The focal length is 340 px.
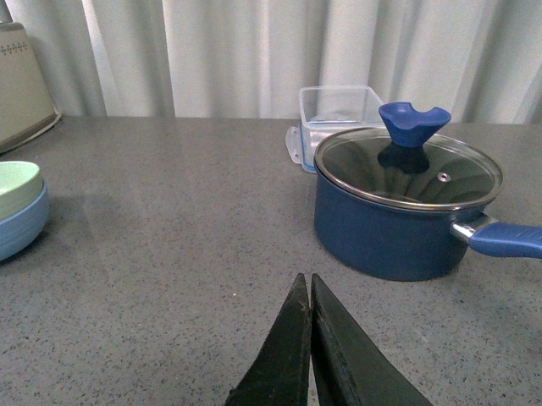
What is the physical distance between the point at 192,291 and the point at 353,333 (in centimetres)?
25.0

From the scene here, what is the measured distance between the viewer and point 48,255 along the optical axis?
347 mm

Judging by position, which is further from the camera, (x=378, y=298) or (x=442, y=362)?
(x=378, y=298)

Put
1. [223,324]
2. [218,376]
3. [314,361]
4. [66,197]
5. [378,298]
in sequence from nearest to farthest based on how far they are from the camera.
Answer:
[314,361] → [218,376] → [223,324] → [378,298] → [66,197]

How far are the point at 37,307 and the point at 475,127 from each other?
76.5 cm

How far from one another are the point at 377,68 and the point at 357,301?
0.533 metres

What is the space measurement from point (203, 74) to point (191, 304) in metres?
0.522

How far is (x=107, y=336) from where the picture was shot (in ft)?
0.865

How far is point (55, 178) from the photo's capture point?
1.629 ft

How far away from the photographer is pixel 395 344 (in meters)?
0.257

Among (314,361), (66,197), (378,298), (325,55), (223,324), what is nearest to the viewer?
(314,361)

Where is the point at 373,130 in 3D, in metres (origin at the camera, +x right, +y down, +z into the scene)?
(0.118, -0.088, 0.387)

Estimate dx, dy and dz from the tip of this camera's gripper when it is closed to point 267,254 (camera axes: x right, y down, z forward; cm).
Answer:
(-1.2, 2.6, 24.5)

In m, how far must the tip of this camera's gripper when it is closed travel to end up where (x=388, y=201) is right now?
0.185

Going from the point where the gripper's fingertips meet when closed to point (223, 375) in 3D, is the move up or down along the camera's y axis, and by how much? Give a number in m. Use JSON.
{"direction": "down", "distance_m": 0.096}

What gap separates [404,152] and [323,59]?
1.367 ft

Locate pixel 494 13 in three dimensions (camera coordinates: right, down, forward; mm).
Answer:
(410, -357, 616)

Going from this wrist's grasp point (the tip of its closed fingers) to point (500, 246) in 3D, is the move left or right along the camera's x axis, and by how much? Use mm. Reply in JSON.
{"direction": "right", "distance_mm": 156}

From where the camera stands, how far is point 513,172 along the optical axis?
512mm

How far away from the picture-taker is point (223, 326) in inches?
10.66

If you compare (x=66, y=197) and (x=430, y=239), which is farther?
(x=66, y=197)

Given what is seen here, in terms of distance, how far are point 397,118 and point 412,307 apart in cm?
16.6

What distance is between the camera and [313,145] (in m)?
0.473

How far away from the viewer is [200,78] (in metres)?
0.681

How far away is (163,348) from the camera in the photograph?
10.02 inches

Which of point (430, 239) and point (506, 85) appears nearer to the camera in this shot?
point (430, 239)

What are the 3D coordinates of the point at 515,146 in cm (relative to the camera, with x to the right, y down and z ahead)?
(43.1, -10.7, 59.0)
